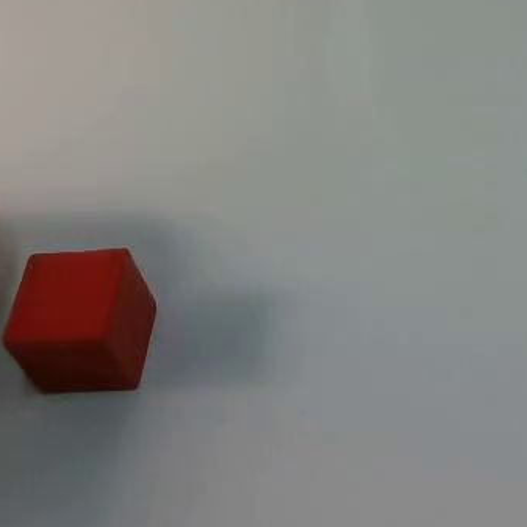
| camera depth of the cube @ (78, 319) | 43.3 centimetres. |
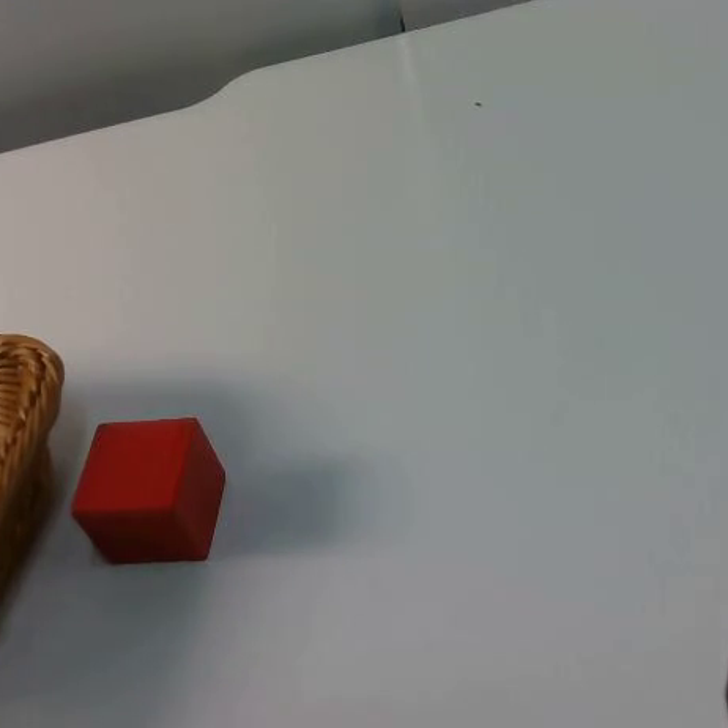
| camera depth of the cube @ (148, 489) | 43.3 centimetres. |
